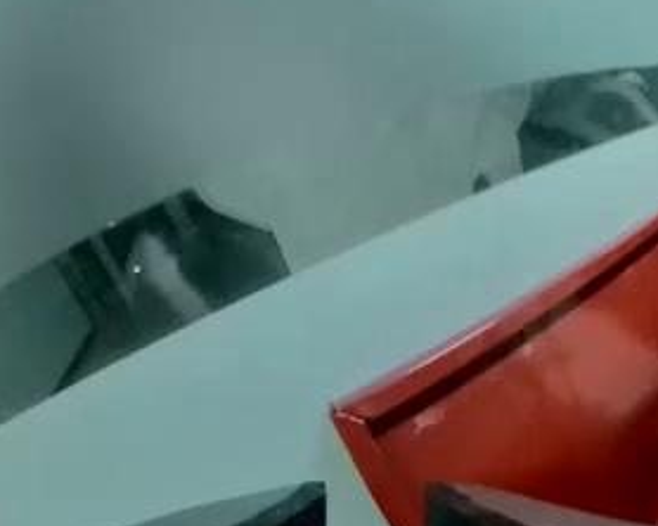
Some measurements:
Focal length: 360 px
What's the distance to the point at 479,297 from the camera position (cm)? Approximately 16.0 cm.
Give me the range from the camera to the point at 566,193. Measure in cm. Approximately 16.9 cm.
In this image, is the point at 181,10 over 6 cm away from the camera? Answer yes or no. Yes.
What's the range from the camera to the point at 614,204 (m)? Approximately 0.189 m.
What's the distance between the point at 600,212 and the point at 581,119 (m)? Approximately 0.060 m.
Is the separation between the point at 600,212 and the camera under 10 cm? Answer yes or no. No.
